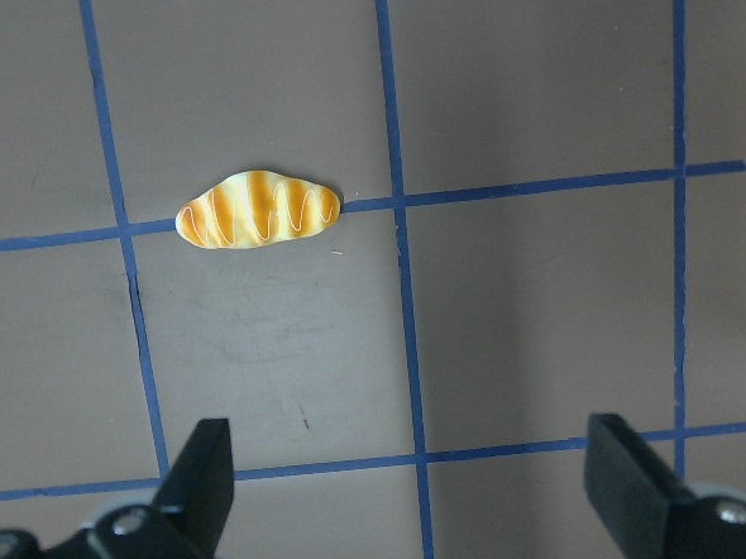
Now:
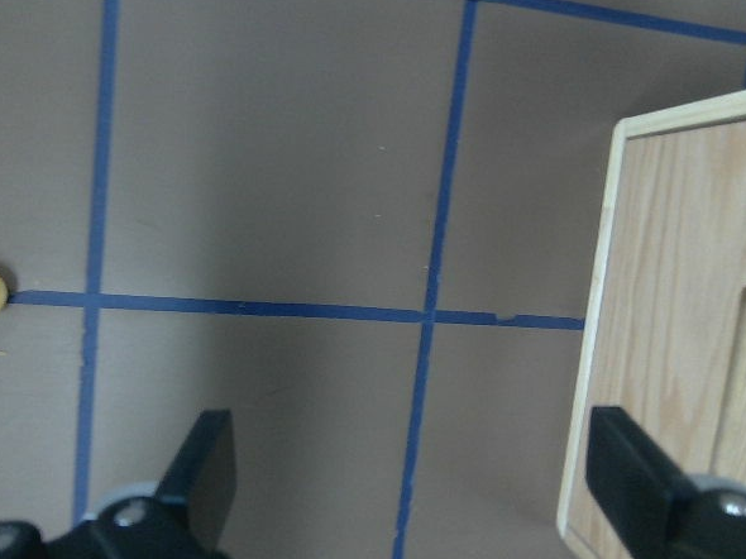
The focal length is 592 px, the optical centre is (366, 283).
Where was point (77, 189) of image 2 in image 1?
[378, 114]
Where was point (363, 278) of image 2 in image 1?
[616, 147]
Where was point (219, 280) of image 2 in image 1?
[495, 169]
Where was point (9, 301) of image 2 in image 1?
[341, 211]
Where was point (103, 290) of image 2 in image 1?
[405, 192]
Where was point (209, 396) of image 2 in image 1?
[498, 268]
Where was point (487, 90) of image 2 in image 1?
out of view
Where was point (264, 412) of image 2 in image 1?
[545, 276]
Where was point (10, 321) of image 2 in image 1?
[343, 227]
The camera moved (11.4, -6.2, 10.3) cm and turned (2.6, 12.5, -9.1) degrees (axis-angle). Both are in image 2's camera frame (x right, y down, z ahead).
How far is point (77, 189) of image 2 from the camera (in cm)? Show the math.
Same point in image 1: (378, 114)
Lens distortion: small
Without the rotation = (378, 114) rotated by (-2.6, -12.5, 9.1) degrees = (273, 134)
Shift in x = 273 − 77 = 196 px
Pixels from centre = 273 − 366 = -93 px
Depth = (focal length × move right − pixels from centre × move ahead) ÷ shift = (592 × 11.4 − (-93) × 10.3) ÷ 196 = (6748.8 − (-957.9)) ÷ 196 = 7706.7 ÷ 196 = 39.3 cm
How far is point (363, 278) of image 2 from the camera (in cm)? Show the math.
Same point in image 1: (616, 147)
Lens distortion: small
Without the rotation = (616, 147) rotated by (-2.6, -12.5, 9.1) degrees = (488, 211)
Shift in x = 488 − 363 = 125 px
Pixels from centre = 488 − 366 = 122 px
Depth = (focal length × move right − pixels from centre × move ahead) ÷ shift = (592 × 11.4 − 122 × 10.3) ÷ 125 = (6748.8 − 1256.6) ÷ 125 = 5492.2 ÷ 125 = 43.9 cm
